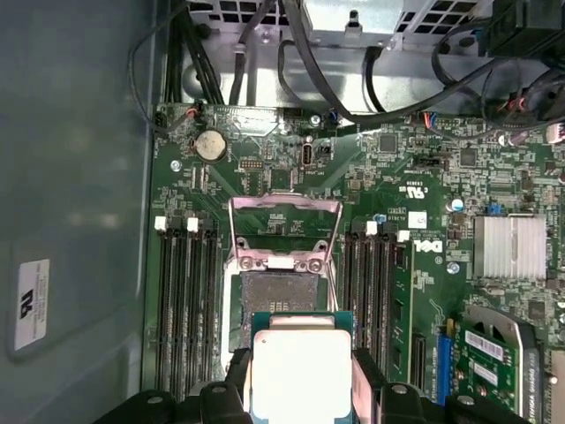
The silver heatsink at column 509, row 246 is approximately 4.6 cm in width.
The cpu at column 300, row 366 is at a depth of 15.0 cm.
